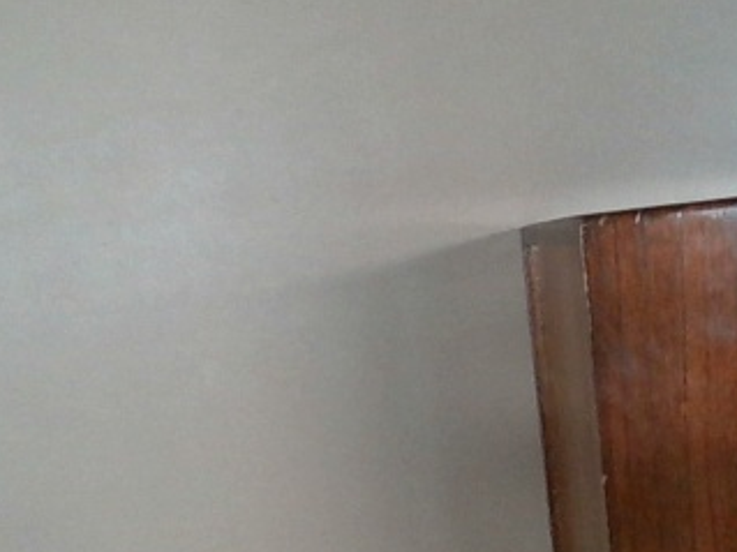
Operator: In this picture, how far from the camera is the spot at (195, 259), in centimeters? Roughly is fine. Write numbers in words.
Robot: Sixty centimetres.
Operator: Give me the depth of the spot at (373, 54). In centimeters, please. Roughly is fine. Write numbers in words.
Robot: Fifty-nine centimetres.
Operator: Please report the distance between the lens and the spot at (352, 109). In centimeters, please. Roughly is fine. Write numbers in words.
Robot: Sixty centimetres.
Operator: Give me the range from the camera to the spot at (523, 146). In centimeters, please. Roughly is fine. Write numbers in words.
Robot: Fifty-nine centimetres.
Operator: Depth of the spot at (449, 474) from the viewer, in centimeters? Roughly is fine. Write numbers in words.
Robot: Sixty centimetres.
Operator: How far is the spot at (121, 495) from me, looking through this camera, in centimeters? Roughly is fine. Write numbers in words.
Robot: Sixty-one centimetres.
